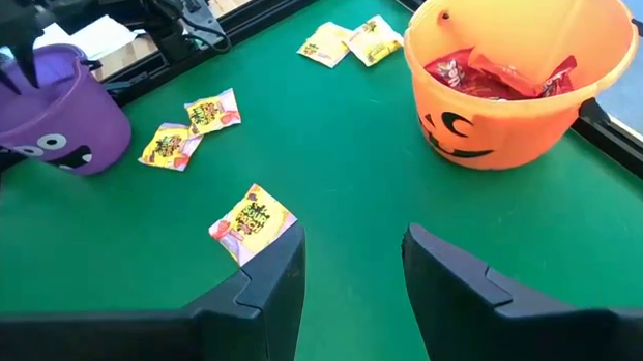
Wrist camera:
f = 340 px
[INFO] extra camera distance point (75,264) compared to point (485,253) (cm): 10.5
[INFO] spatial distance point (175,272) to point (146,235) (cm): 7.5
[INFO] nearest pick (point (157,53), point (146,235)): point (146,235)
